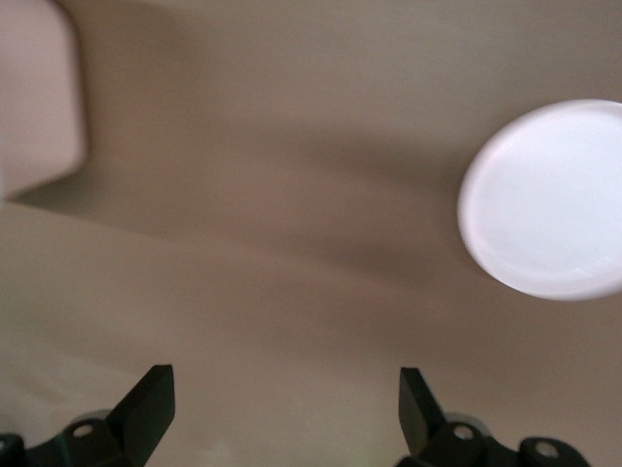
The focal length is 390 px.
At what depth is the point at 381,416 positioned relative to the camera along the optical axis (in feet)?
1.64

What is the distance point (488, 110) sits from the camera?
34.7cm

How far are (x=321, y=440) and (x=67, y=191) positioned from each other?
1.569 ft

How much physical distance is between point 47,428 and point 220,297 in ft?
1.60

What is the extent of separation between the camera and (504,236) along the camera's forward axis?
0.38 m

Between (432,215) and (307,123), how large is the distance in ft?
0.52

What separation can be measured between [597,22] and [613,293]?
25.1 centimetres

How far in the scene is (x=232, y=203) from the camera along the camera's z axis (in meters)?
0.44

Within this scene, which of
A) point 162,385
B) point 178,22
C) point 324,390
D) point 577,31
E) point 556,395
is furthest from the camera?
point 324,390

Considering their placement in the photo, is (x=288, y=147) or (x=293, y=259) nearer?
(x=288, y=147)

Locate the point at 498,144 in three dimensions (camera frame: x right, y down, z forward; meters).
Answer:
(0.170, -0.081, 0.346)

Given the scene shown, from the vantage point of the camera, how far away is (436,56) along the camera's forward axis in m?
0.34

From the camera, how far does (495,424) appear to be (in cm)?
46.2

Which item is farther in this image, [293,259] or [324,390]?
[324,390]

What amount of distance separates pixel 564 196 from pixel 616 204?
0.04 meters

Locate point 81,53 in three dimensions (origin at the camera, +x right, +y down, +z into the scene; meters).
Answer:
(-0.250, -0.196, 0.420)

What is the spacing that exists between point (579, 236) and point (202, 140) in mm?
396

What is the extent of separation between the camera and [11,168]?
36.0 centimetres

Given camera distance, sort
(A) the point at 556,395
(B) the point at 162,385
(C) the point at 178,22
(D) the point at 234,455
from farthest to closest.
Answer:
1. (D) the point at 234,455
2. (A) the point at 556,395
3. (C) the point at 178,22
4. (B) the point at 162,385

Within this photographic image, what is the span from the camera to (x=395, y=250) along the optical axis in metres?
0.42

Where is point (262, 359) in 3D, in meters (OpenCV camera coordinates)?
(-0.065, 0.169, 0.514)

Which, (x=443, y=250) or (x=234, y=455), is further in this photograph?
(x=234, y=455)

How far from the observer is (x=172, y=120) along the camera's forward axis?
1.391ft
